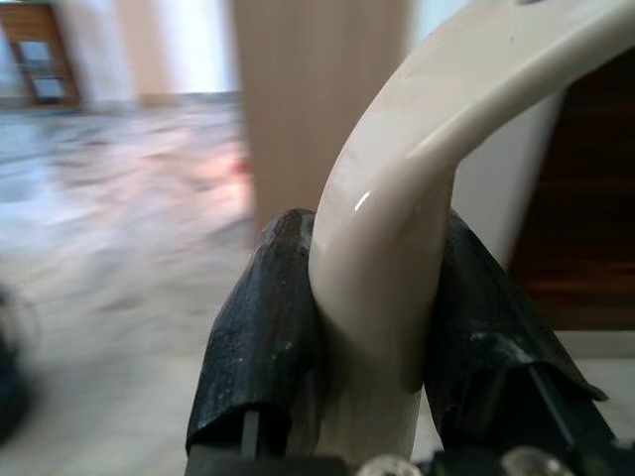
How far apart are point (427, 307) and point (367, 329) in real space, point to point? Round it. Approximately 1 centimeter.
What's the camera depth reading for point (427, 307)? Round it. About 6 centimeters.
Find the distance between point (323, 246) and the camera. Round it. Point (323, 246) sits about 6 centimeters away.
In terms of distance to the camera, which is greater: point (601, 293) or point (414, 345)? Point (601, 293), it's more distant.
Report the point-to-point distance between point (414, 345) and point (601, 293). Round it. Around 103 centimeters, point to point.
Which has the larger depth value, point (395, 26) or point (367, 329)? Point (395, 26) sits farther back.
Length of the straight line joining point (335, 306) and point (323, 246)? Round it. That's roughly 1 centimeter.
